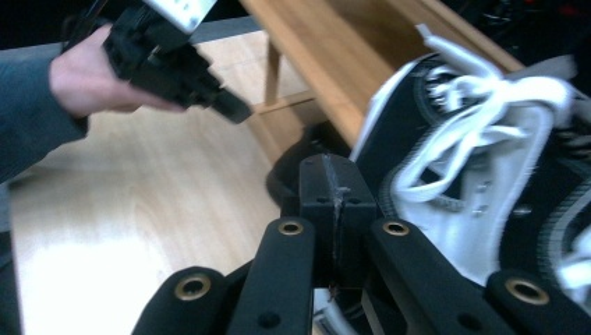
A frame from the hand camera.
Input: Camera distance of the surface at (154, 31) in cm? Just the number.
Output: 23.8
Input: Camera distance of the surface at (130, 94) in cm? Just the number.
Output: 27.3
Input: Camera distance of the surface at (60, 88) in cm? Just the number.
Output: 26.8
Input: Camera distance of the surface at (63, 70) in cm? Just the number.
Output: 26.7
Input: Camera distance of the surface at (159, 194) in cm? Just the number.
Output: 38.5
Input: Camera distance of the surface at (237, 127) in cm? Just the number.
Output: 46.1
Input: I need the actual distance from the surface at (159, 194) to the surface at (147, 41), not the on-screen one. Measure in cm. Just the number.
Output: 19.9
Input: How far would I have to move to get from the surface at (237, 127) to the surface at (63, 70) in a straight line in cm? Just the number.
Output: 22.9
